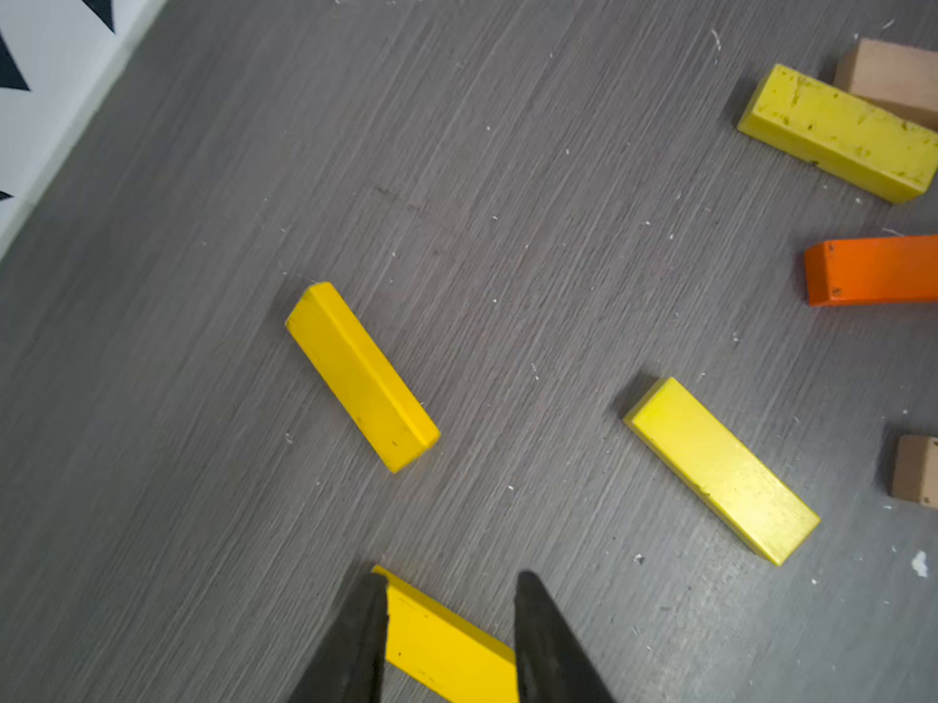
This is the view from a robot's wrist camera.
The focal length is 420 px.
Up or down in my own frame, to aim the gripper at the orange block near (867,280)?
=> Up.
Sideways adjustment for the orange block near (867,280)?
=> Right 20.4 cm.
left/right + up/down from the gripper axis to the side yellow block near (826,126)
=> Right 19.3 cm / up 9.2 cm.
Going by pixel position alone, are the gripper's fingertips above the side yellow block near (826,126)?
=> No.
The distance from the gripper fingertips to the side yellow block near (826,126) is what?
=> 27.7 cm.
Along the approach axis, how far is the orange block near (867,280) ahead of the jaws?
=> 13.3 cm.
